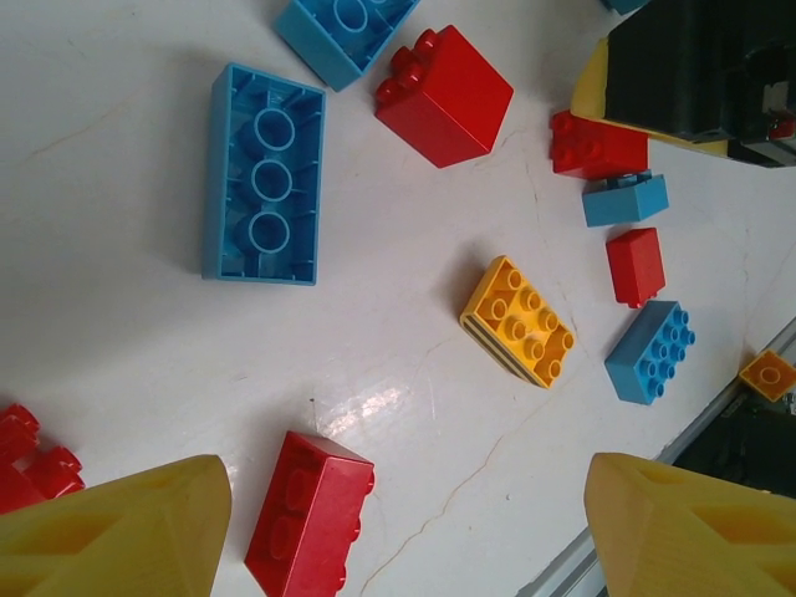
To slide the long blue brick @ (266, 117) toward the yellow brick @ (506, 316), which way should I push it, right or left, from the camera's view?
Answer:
Right.
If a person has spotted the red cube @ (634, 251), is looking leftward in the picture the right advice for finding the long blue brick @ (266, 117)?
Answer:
Yes.
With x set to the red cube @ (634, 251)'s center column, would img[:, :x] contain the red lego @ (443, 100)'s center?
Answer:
Yes.
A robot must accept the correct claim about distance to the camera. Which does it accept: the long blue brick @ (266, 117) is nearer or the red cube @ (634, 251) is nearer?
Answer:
The long blue brick is nearer.
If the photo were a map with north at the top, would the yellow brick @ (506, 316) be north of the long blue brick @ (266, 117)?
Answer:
No.
